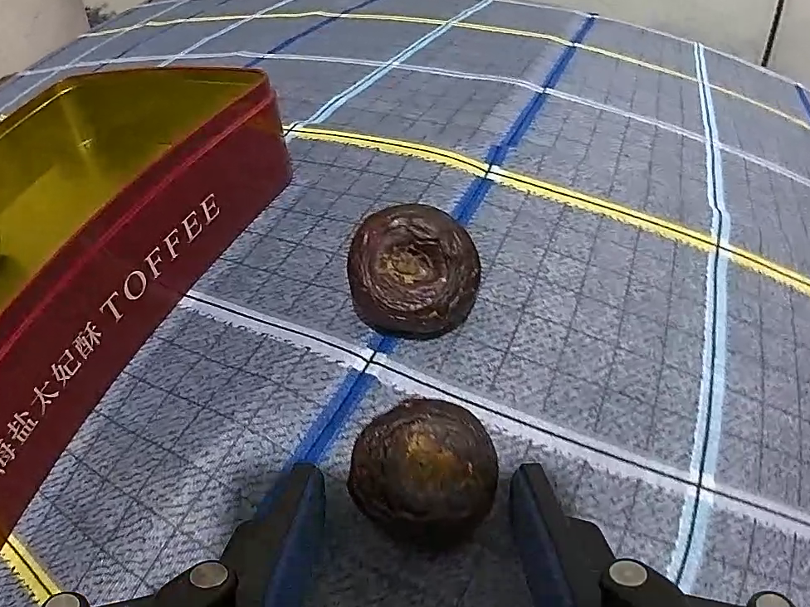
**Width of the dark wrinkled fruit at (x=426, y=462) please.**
Probably around 3.4 centimetres.

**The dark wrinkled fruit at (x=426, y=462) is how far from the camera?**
11.0 centimetres.

